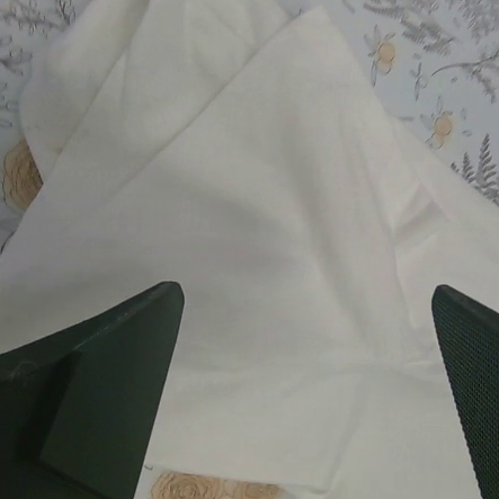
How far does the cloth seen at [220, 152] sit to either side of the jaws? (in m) left: 0.044
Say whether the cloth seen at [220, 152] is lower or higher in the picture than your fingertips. higher
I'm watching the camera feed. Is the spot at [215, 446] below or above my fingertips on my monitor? below
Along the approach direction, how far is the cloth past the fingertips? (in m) 0.099
